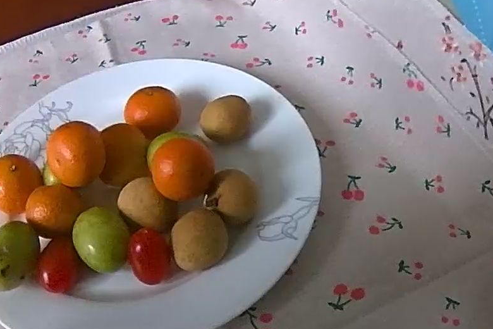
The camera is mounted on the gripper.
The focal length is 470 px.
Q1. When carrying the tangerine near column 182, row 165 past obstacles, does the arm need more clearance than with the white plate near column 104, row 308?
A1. no

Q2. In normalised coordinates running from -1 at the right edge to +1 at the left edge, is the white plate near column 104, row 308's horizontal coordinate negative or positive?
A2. positive

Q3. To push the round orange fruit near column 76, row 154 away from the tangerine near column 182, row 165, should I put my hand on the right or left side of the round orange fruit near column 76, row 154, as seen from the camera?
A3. right

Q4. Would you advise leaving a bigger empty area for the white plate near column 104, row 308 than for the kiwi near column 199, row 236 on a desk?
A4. yes

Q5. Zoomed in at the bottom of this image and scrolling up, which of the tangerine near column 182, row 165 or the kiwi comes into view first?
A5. the kiwi

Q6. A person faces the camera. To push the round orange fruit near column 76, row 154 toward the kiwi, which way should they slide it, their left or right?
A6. left

